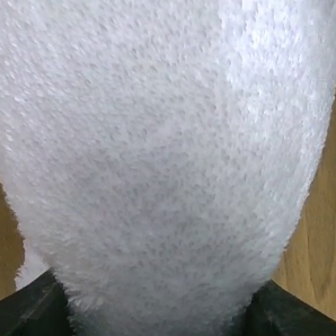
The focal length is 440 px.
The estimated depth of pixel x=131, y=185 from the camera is 8.8 cm.
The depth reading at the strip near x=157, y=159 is 8.6 cm.
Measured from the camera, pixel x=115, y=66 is 8.3 cm away.
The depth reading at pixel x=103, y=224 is 9.2 cm.
